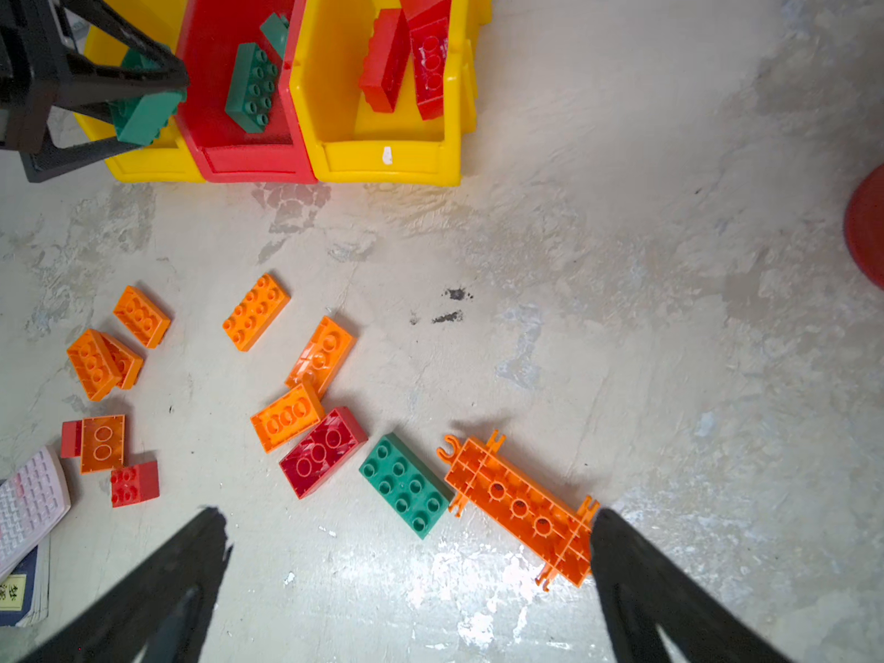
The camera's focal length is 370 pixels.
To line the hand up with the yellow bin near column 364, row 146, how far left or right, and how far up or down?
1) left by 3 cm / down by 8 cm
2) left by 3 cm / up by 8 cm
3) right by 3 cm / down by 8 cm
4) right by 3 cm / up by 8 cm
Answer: 2) left by 3 cm / up by 8 cm
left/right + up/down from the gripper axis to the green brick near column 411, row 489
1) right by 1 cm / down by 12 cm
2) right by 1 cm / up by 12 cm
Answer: 1) right by 1 cm / down by 12 cm
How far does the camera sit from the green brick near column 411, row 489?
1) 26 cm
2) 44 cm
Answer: 1) 26 cm
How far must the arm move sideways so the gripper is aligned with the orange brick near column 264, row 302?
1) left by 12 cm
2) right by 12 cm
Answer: 1) left by 12 cm
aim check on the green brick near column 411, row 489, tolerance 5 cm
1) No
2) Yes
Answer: 1) No
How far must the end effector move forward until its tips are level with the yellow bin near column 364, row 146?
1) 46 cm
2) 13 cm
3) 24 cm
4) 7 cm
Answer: 3) 24 cm
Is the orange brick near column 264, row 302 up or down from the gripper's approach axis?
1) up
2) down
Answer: 2) down
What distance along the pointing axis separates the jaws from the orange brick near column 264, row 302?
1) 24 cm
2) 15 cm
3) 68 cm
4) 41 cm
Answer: 1) 24 cm
